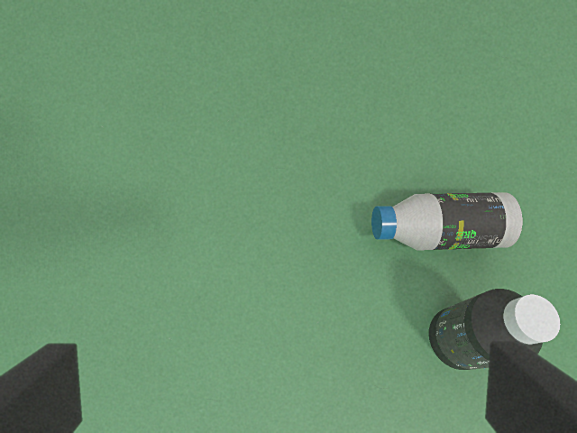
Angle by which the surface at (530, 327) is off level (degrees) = 0
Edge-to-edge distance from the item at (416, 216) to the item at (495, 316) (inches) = 1.9
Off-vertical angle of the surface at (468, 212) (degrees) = 85
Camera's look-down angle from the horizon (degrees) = 67
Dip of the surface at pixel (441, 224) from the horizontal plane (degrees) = 26
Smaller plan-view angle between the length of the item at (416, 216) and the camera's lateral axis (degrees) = 4
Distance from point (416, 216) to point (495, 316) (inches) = 4.1
